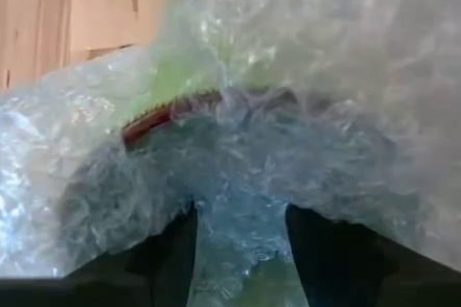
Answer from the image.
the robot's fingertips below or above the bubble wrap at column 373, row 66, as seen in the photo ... below
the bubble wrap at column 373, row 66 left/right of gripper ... right
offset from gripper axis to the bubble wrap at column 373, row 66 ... right: 7.3 cm / up: 3.5 cm
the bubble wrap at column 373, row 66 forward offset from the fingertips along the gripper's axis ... 8.8 cm
